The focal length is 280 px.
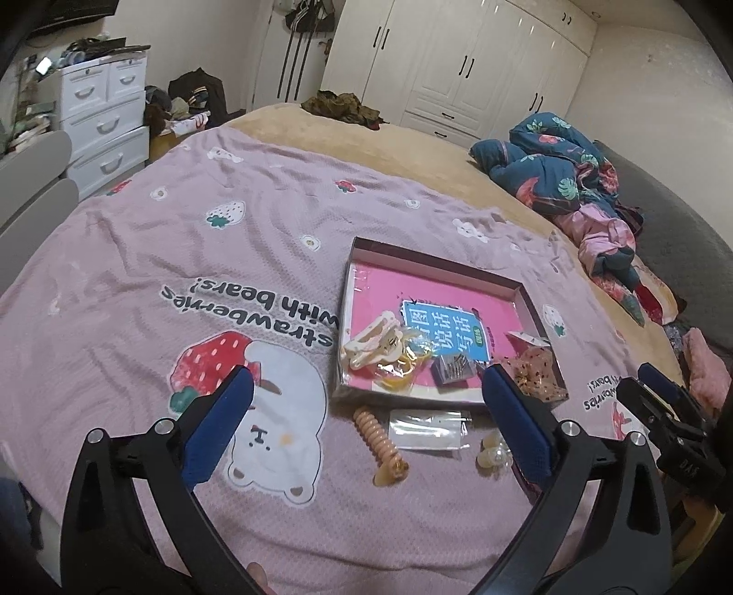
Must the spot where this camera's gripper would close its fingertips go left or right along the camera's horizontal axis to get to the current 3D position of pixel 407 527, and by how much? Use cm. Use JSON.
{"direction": "right", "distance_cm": 3.5}

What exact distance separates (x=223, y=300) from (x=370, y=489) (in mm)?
249

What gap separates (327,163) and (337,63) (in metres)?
2.144

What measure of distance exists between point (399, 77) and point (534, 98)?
4.484 ft

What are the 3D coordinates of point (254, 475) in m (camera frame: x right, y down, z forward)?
(-0.088, 0.146, 0.176)

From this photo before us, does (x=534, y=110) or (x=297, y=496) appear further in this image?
(x=534, y=110)

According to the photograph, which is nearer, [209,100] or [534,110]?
[209,100]

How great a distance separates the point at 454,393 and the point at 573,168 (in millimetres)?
1246

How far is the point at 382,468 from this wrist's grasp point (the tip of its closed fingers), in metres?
0.138

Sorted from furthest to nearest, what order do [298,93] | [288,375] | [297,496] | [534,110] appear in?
1. [298,93]
2. [534,110]
3. [288,375]
4. [297,496]

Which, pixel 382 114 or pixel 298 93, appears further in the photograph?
pixel 298 93

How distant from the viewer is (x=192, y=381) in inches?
8.44

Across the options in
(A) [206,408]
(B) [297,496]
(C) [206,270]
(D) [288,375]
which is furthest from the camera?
(C) [206,270]

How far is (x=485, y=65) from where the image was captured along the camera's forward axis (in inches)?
70.57

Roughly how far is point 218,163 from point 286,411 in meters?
0.531

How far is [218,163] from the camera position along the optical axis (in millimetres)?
501

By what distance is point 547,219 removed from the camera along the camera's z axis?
3.430ft

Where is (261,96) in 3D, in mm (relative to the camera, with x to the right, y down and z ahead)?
(-1225, -2283, 2546)

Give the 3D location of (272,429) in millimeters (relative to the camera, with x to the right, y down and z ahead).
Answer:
(-81, 118, 212)

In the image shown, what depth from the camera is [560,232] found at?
0.979 meters

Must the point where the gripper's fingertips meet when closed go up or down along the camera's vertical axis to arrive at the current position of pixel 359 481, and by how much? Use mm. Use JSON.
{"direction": "down", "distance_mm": 126}

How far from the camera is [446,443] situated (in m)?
0.234

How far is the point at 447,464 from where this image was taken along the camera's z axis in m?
0.229

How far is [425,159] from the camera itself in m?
1.028

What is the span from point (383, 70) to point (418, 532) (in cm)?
279.8

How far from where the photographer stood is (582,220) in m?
0.871

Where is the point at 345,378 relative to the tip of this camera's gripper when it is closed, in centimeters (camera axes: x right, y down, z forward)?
(-2.1, 5.3, 14.6)
